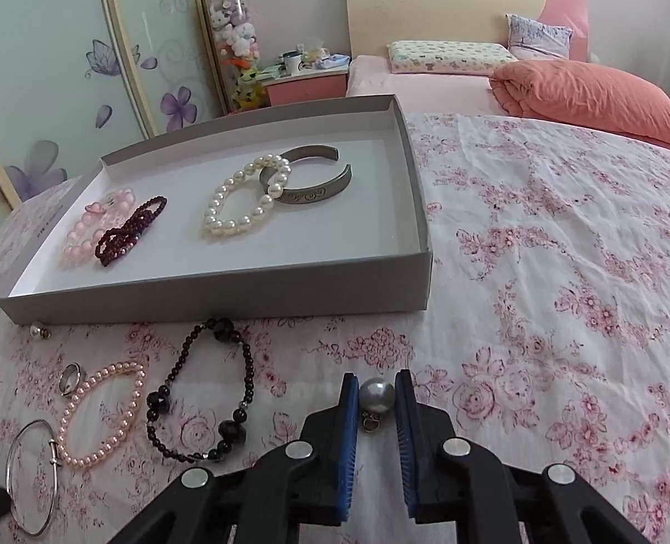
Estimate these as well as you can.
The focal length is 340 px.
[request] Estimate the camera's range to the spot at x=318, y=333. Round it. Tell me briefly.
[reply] The z-distance from the camera to the spot at x=318, y=333 is 15 cm.
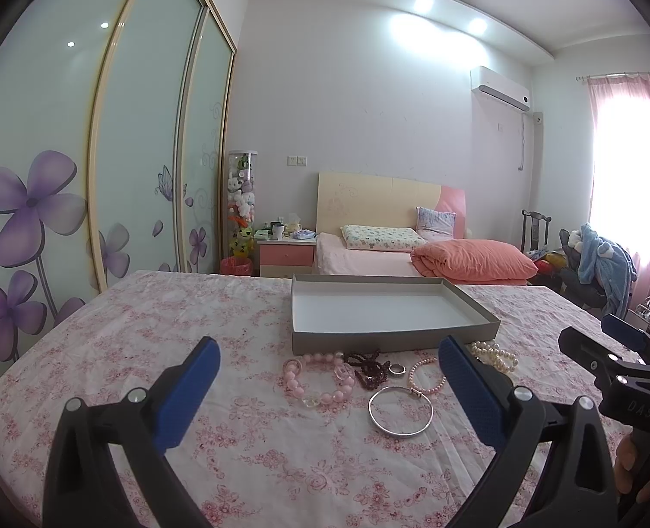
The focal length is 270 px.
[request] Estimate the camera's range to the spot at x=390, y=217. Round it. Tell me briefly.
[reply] The z-distance from the camera to the spot at x=390, y=217 is 239 cm.
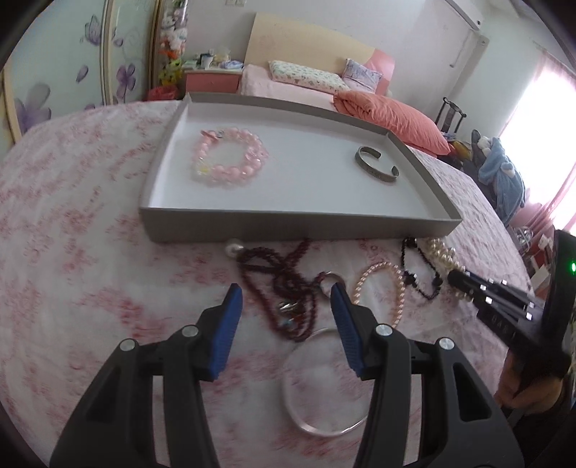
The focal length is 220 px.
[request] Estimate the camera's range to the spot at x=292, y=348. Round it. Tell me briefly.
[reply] The z-distance from the camera to the spot at x=292, y=348 is 12 cm.
